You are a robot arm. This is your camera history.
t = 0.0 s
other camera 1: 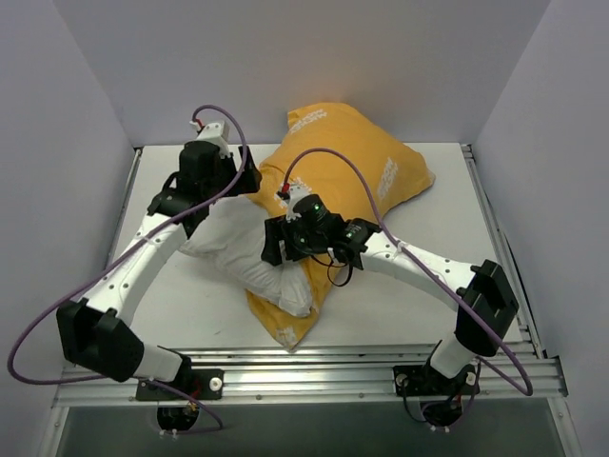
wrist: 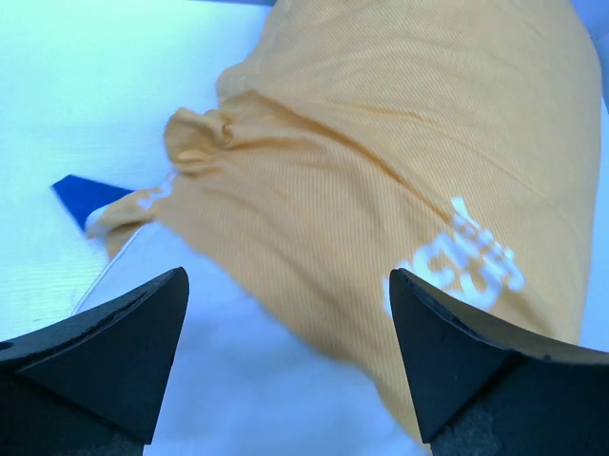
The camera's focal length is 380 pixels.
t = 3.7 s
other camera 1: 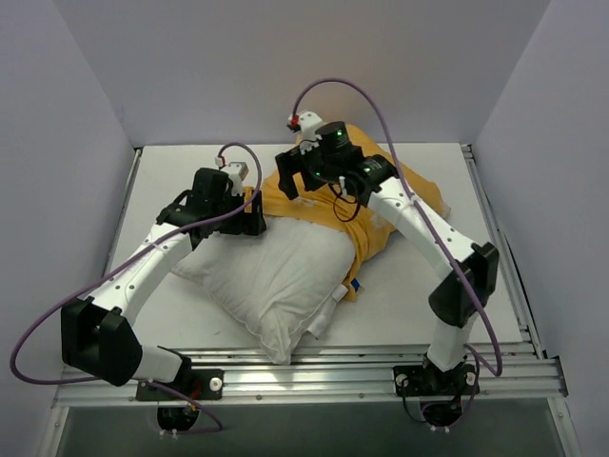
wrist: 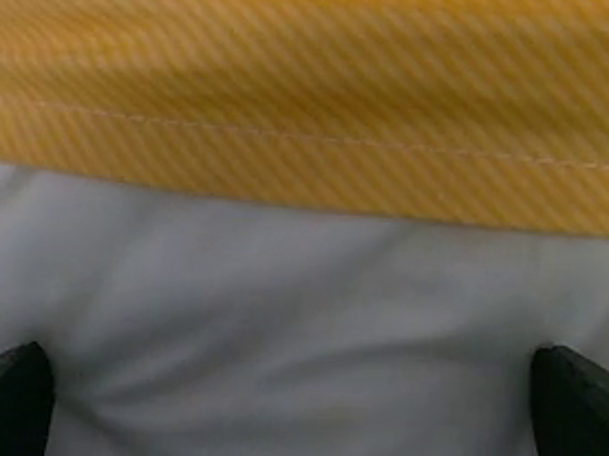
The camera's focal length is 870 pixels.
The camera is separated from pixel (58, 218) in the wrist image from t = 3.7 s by 15.5 cm.
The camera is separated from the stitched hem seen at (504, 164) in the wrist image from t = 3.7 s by 14.5 cm.
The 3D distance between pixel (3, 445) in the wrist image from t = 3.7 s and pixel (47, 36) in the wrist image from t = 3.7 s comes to 6.9 cm.
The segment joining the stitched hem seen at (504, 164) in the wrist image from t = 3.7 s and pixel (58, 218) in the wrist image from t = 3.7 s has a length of 7.7 cm.
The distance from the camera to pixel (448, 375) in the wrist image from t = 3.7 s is 14.7 cm.
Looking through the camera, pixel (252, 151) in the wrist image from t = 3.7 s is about 15.0 cm away.
